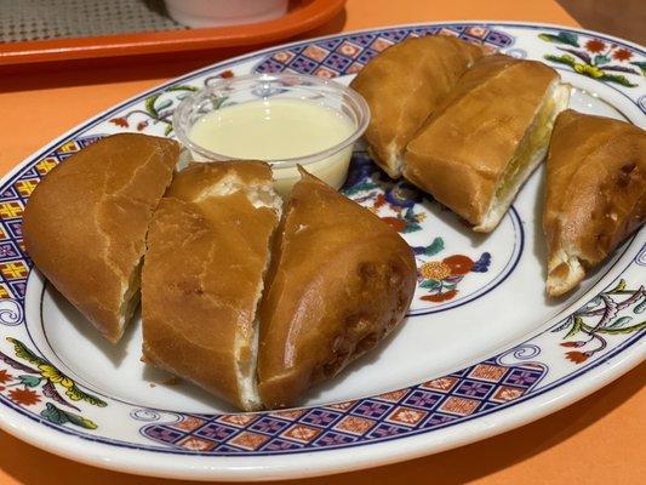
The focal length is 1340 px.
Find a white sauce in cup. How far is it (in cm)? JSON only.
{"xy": [279, 136], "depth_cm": 49.2}
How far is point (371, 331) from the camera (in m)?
0.399
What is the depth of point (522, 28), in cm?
55.7
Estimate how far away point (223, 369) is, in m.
0.383
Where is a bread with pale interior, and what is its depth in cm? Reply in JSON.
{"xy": [210, 275], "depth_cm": 39.2}
